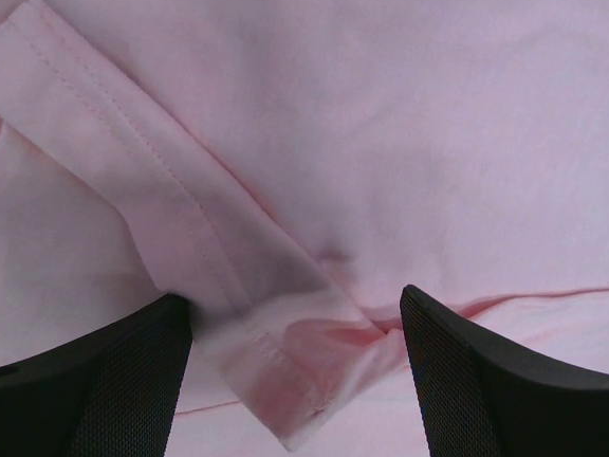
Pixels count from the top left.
Prompt: What's the distance from my viewpoint to the spot at pixel (106,297)?
(A) 2 cm
(B) 14 cm
(C) 7 cm
(D) 4 cm
Response: B

Prompt: From where this photo was taken, how far away is the spot at pixel (258,250)?
(A) 7 cm
(B) 4 cm
(C) 31 cm
(D) 15 cm
Response: D

Prompt: Let me know the depth of the spot at pixel (103,97).
(A) 6 cm
(B) 25 cm
(C) 12 cm
Response: C

Prompt: How far off is the spot at pixel (106,152) from the spot at pixel (312,400)?
(A) 24 cm
(B) 11 cm
Response: B

Prompt: Estimate how far the spot at pixel (106,297) lies from the spot at pixel (349,218) in the physical scene.
(A) 9 cm
(B) 16 cm
Response: A

